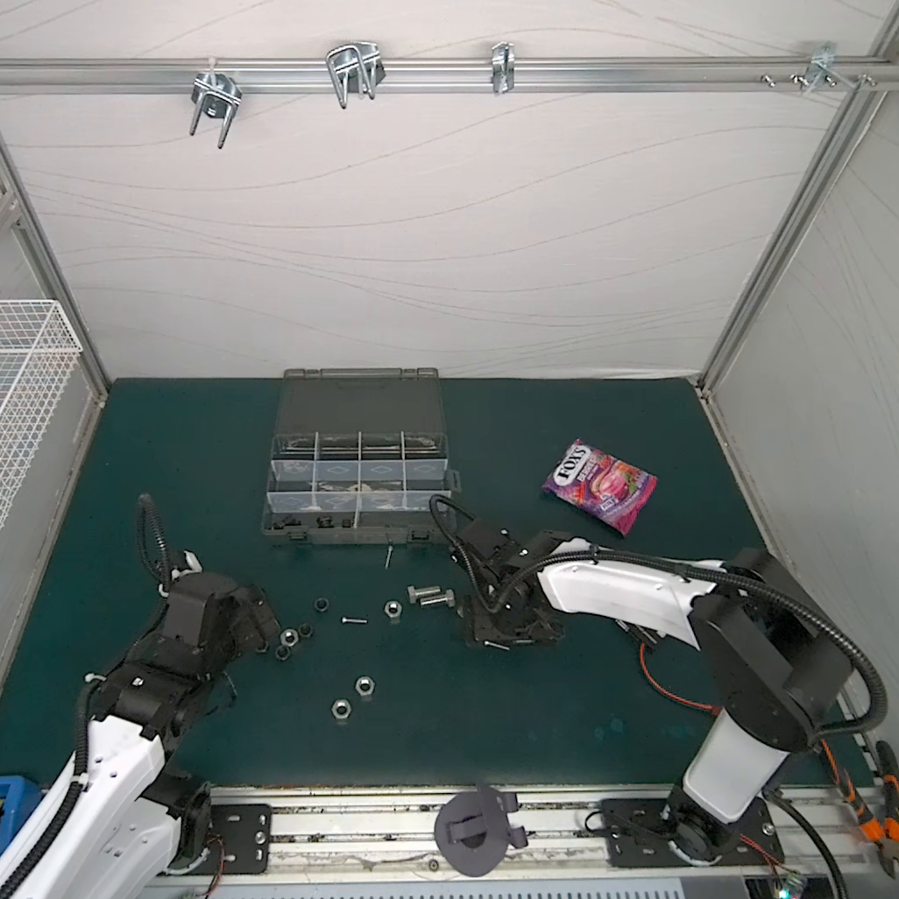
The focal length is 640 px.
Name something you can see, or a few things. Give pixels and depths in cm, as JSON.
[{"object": "orange handled pliers", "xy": [894, 824], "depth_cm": 75.6}, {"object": "black round cap", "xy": [475, 832], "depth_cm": 73.7}, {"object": "grey plastic organizer box", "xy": [356, 456], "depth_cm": 107.2}]
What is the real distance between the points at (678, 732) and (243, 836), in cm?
56.1
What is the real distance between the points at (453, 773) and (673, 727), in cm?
29.5
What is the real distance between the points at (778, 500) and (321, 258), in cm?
88.5
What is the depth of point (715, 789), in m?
0.624
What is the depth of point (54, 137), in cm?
92.0
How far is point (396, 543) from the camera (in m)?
1.017
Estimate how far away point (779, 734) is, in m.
0.482
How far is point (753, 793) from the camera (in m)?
0.587
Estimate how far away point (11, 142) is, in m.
0.920
